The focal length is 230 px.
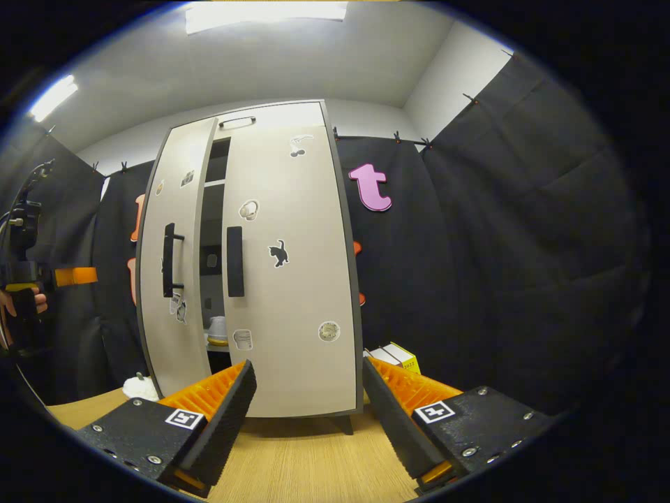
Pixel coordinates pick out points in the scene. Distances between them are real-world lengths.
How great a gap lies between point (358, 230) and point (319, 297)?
1.903 feet

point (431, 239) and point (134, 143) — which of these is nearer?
point (431, 239)

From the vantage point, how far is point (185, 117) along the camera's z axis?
1.496m

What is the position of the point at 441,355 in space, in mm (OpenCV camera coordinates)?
(507, 522, 836)

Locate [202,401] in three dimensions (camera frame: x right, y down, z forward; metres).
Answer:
(-0.062, 0.085, 0.071)

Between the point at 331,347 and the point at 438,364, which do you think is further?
the point at 438,364

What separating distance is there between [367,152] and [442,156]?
0.422 meters

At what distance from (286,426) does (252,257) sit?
543mm

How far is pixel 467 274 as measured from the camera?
2.864ft

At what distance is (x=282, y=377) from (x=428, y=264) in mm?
800

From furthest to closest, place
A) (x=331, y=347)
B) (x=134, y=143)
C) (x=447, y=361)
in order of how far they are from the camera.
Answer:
(x=134, y=143) → (x=447, y=361) → (x=331, y=347)

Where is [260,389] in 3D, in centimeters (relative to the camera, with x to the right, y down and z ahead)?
(-14.4, 32.9, 36.5)

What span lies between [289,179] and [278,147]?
12.1cm

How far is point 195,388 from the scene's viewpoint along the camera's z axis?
0.079m

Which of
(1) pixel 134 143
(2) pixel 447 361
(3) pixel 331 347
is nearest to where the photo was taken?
(3) pixel 331 347

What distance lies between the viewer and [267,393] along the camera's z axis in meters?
0.365

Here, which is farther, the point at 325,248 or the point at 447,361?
the point at 447,361

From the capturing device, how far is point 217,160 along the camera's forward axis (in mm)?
636

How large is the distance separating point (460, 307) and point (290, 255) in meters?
0.855

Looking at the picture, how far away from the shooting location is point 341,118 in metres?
1.699

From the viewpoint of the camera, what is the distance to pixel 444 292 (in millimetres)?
910

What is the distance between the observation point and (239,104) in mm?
1604

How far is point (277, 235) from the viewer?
1.420 ft
